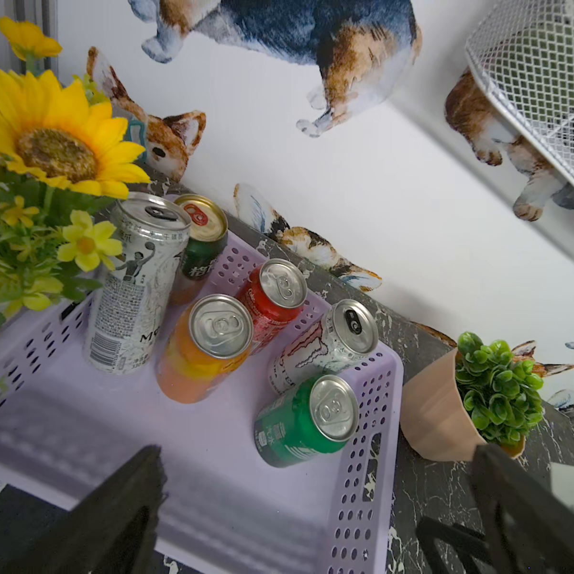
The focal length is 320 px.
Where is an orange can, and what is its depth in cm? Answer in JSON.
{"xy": [209, 341], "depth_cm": 26.2}
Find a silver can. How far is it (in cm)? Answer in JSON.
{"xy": [152, 224], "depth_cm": 24.1}
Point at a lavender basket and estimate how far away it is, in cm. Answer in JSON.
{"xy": [50, 433], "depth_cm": 26.6}
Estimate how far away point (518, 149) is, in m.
0.396
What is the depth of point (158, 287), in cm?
26.6
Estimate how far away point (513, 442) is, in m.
0.401
